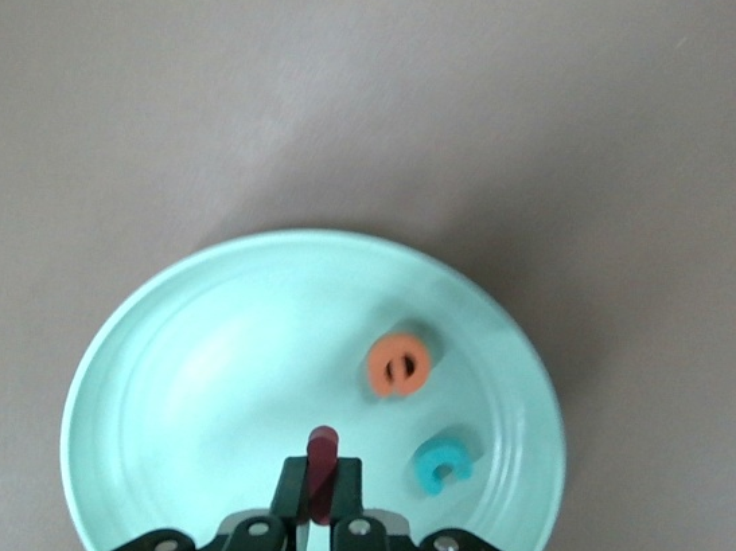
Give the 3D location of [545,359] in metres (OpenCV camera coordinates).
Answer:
(0.075, 0.036, 0.221)

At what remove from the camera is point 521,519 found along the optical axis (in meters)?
0.216

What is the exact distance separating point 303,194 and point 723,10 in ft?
0.555

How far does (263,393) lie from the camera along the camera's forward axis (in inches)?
8.54

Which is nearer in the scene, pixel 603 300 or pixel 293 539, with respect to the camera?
pixel 293 539

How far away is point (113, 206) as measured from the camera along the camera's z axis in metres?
0.205

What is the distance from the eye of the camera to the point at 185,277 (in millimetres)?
190

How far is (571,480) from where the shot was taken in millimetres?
232

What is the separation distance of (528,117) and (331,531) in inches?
6.35

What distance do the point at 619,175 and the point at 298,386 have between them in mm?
154

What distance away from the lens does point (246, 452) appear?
0.222 metres

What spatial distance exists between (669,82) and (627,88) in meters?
0.016

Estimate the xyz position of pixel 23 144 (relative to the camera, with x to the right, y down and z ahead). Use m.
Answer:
(-0.134, -0.051, 0.200)

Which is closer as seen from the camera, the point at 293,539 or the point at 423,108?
the point at 293,539

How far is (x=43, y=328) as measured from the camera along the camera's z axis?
0.701 feet

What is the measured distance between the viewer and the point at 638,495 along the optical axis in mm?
234

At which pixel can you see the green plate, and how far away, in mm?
(163, 366), 212 mm

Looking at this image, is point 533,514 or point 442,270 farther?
point 533,514
